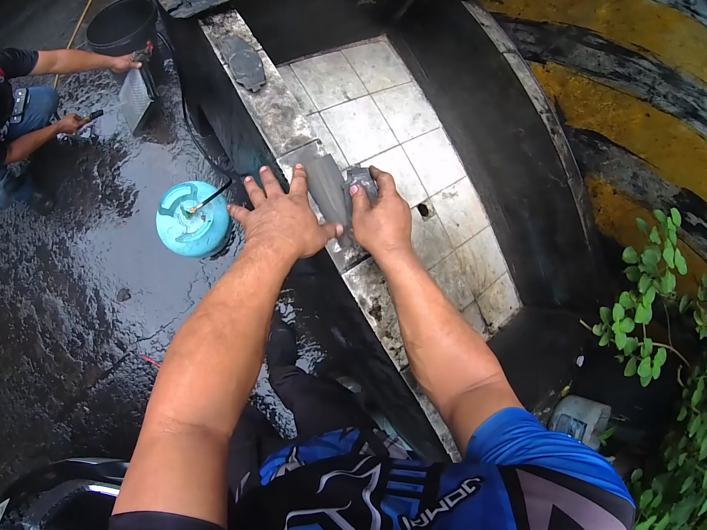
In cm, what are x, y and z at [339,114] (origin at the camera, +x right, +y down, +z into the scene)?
(-3.8, -47.3, 87.6)

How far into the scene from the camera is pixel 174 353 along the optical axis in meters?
0.227

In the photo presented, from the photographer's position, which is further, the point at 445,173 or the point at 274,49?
the point at 445,173

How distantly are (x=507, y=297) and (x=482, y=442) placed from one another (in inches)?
38.63

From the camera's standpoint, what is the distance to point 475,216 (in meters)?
1.047

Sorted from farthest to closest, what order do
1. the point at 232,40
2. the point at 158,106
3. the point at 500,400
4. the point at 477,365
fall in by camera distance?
the point at 158,106
the point at 232,40
the point at 477,365
the point at 500,400

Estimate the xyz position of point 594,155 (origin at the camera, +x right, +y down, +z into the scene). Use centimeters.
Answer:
(71.4, -32.5, 64.3)

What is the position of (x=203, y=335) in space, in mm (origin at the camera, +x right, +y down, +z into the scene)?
(-130, 61, 239)

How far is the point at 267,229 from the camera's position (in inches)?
13.33

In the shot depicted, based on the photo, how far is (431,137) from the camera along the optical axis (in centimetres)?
97.6

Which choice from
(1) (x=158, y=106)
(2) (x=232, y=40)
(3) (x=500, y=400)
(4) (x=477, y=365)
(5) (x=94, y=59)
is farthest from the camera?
(1) (x=158, y=106)

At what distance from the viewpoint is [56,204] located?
82.6 centimetres

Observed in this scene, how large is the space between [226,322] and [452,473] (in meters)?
0.249

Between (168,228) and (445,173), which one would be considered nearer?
(168,228)

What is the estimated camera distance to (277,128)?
42.3cm

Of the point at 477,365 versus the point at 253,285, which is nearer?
the point at 253,285

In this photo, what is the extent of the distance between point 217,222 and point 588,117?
1.124 meters

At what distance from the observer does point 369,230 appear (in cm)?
39.8

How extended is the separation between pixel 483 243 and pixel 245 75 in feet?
3.133

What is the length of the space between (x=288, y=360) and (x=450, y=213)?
0.820 m

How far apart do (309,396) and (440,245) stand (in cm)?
62.8

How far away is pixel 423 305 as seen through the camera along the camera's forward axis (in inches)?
14.63

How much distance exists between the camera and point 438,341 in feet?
1.160
